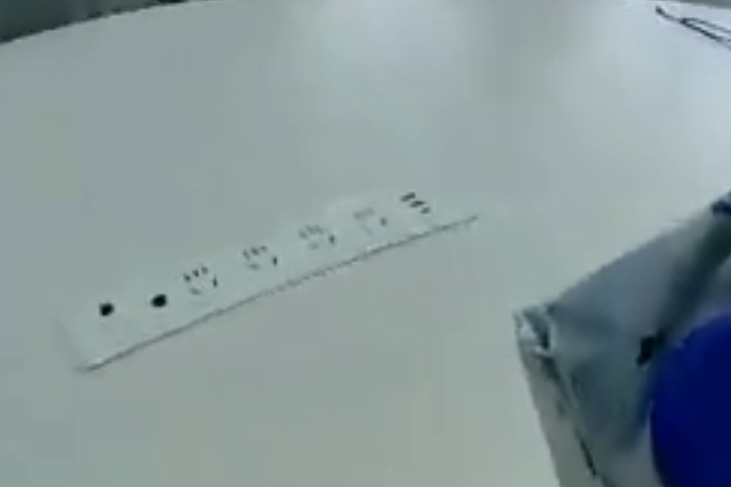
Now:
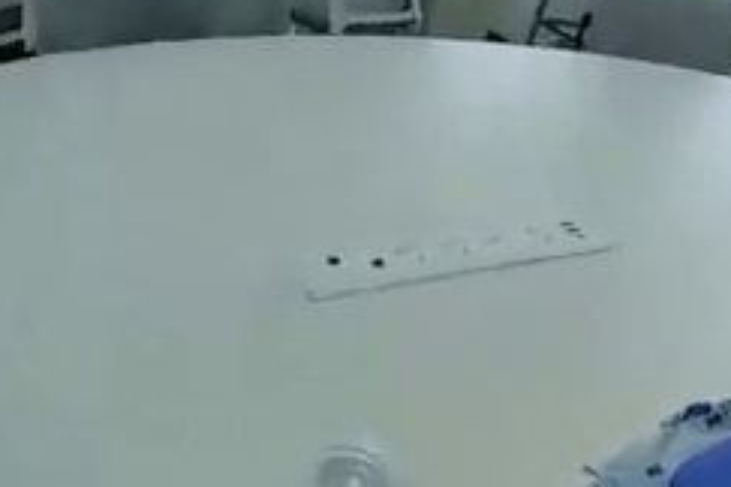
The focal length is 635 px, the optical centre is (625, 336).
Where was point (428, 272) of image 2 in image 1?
[229, 298]
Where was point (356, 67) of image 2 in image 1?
[186, 45]
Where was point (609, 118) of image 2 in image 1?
[470, 53]
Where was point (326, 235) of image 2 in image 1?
[104, 271]
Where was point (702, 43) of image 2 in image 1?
out of view
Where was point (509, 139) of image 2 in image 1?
[345, 95]
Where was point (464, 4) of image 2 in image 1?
out of view
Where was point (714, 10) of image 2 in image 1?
out of view
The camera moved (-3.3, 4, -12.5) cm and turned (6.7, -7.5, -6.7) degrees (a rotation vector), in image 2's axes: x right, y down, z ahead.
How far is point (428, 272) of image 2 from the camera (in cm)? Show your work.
Same point in image 1: (229, 298)
Lens distortion: too large to triangulate
Depth ≈ 45.5 cm
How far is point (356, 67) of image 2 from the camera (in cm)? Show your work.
Same point in image 1: (186, 45)
Lens distortion: too large to triangulate
Depth ≈ 73.9 cm
